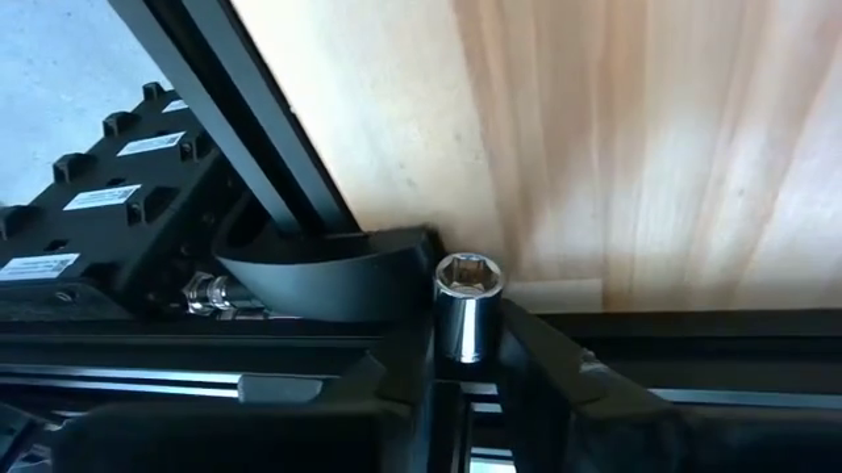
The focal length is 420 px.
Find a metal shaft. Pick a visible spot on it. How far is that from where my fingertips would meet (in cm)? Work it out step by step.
Where the fingertips would meet: pixel (464, 309), depth ≈ 10.9 cm
Metal shaft: pixel (469, 275), depth ≈ 9.8 cm
Ahead = object depth - fingertip depth = 9.8 - 10.9 = -1.1 cm
Right of the fingertips ≈ 0.0 cm
Down from the fingertips ≈ -1.0 cm
Distance = sqrt(ahead^2 + right^2 + down^2) = sqrt((-1.1)^2 + 0.0^2 + (-1.0)^2) = 1.5 cm
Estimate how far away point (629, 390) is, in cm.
6.0
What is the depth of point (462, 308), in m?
0.096
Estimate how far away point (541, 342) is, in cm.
7.7
